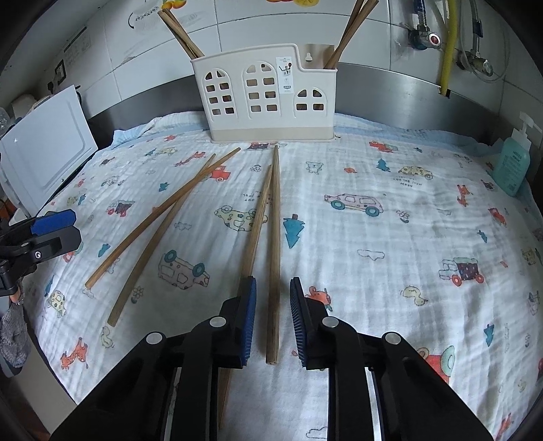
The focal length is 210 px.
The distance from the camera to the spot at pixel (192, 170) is 25cm.
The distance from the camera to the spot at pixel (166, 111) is 39cm.
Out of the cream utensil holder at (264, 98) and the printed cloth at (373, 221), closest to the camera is the printed cloth.
